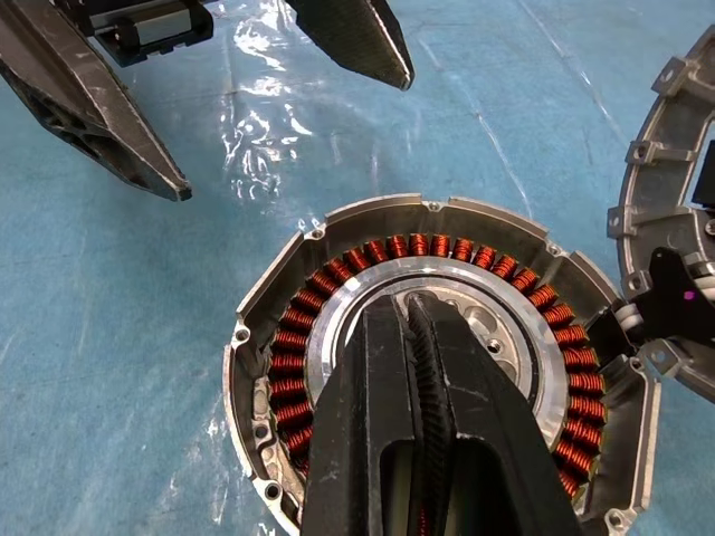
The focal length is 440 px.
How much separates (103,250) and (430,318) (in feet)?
0.382

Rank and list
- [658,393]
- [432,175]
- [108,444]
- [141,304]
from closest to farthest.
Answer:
[658,393] < [108,444] < [141,304] < [432,175]

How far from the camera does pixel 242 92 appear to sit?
198 mm

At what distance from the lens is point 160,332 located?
130mm

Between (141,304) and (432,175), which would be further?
(432,175)

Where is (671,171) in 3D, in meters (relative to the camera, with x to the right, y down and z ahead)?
(0.069, -0.021, 0.095)

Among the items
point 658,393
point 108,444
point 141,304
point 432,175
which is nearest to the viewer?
point 658,393

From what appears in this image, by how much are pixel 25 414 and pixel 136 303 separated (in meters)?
0.040

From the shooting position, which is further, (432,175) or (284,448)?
(432,175)

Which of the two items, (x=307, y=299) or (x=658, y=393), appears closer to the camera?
(x=658, y=393)

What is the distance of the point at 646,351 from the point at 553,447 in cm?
2.8

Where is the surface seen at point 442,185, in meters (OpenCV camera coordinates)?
(0.034, -0.031, 0.168)

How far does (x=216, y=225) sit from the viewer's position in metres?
0.153

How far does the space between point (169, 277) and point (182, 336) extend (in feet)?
0.073

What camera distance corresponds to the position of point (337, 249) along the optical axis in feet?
0.403

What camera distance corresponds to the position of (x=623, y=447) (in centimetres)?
8.9

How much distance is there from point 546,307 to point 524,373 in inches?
0.84

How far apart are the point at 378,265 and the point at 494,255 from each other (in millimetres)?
32

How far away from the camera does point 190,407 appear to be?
118 millimetres

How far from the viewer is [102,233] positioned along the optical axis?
5.90 inches

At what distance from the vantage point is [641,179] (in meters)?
0.101

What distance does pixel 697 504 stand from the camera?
110 mm

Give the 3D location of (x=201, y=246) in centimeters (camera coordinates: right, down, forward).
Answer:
(-5.1, -0.7, 14.8)
